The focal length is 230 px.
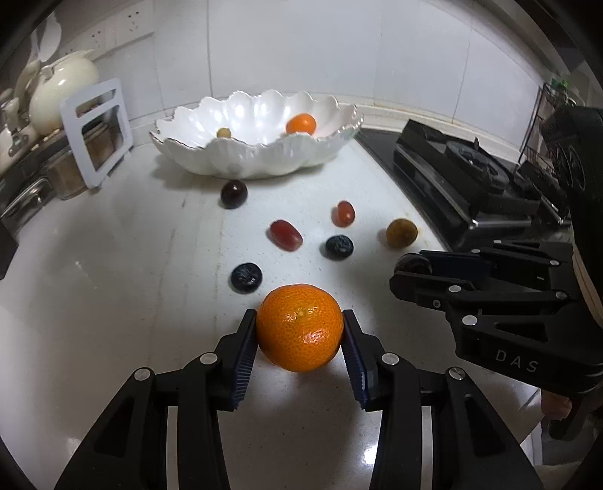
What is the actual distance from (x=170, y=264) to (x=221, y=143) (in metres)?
0.111

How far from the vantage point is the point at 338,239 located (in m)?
0.181

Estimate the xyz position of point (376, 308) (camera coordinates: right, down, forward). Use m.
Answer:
(0.055, 0.037, 0.156)

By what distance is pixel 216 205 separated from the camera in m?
0.224

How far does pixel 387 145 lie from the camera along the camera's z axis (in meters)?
0.351

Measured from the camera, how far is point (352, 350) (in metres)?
0.089

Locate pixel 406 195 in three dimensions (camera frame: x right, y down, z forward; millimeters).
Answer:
(131, -74, 254)

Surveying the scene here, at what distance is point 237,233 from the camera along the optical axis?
199mm

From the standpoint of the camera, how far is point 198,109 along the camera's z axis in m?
0.308

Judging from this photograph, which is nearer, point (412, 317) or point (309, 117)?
point (412, 317)

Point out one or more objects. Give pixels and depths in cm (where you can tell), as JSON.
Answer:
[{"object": "mandarin orange", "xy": [299, 328], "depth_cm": 9.6}, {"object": "dark grape", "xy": [234, 193], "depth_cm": 21.0}, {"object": "brownish-green fruit", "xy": [401, 233], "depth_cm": 18.1}, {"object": "small yellowish fruit", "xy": [224, 133]}, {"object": "black gas stove", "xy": [470, 176]}, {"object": "white scalloped bowl", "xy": [256, 145], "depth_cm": 18.3}]

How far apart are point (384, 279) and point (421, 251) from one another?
37 millimetres

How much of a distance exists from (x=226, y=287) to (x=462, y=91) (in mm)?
696

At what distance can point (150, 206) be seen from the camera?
0.226 m

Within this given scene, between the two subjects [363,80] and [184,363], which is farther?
[363,80]

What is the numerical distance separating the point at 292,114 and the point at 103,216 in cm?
34.4

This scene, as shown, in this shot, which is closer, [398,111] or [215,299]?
[215,299]

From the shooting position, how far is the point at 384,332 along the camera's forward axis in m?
0.144
